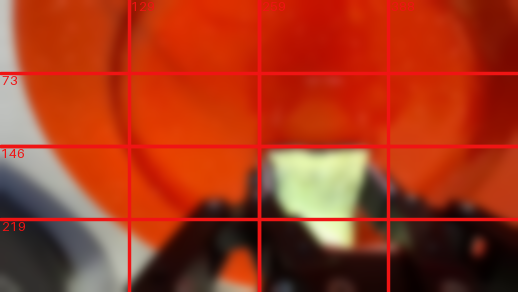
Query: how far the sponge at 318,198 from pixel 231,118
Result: About 6.2 cm apart.
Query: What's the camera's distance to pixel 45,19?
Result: Somewhere near 12.7 cm.
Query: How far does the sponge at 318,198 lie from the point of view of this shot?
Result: It's about 15.1 cm away.
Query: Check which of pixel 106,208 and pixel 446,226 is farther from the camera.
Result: Looks like pixel 106,208.
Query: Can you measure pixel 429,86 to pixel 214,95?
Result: Straight line: 10.5 cm.
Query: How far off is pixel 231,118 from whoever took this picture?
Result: 16.2 cm, roughly.
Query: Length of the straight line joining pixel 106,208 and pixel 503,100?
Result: Close to 22.2 cm.
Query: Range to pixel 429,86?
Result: About 14.1 cm from the camera.
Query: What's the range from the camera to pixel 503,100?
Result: It's roughly 13.4 cm from the lens.
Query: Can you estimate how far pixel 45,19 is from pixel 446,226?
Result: That's roughly 18.6 cm.
